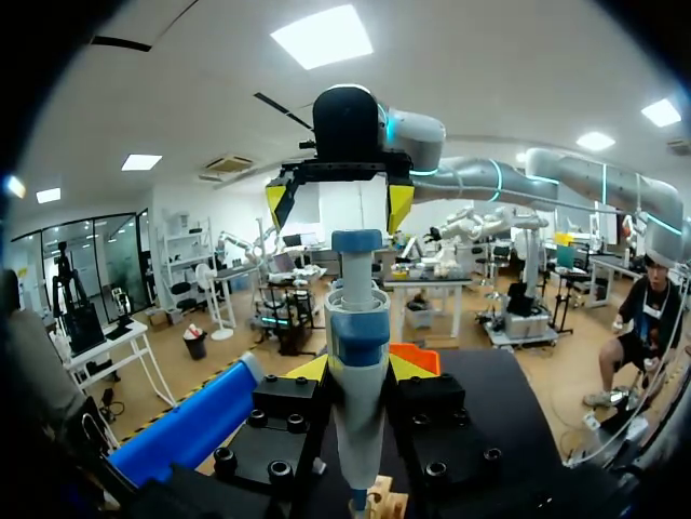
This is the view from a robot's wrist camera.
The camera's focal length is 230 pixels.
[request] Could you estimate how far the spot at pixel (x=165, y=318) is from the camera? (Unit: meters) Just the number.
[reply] 2.750
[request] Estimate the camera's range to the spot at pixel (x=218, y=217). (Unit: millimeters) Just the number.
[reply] 4549
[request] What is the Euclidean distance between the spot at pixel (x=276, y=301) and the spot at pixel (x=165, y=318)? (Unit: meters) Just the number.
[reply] 2.165
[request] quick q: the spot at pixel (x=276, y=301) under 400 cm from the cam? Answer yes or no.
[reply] Yes.
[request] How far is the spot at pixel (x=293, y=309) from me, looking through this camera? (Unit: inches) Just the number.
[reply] 110.5
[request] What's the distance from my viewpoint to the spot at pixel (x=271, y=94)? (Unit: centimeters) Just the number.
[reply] 164.2
